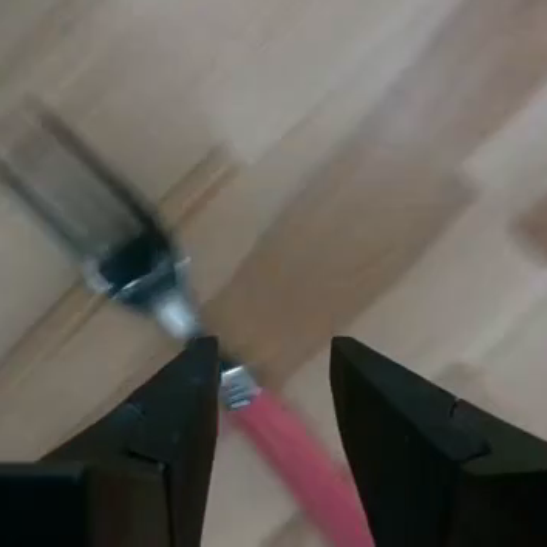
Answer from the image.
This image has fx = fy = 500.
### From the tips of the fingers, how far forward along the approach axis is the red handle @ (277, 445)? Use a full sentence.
The forward distance from the fingertips along the gripper's axis to the red handle @ (277, 445) is 3.4cm.

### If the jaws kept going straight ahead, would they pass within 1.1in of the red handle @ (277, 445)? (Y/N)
N.

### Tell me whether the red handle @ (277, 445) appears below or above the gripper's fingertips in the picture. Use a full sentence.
In the picture, the red handle @ (277, 445) is below the gripper's fingertips.

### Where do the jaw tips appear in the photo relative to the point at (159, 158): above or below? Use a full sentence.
The jaw tips appear below the point at (159, 158) in the photo.

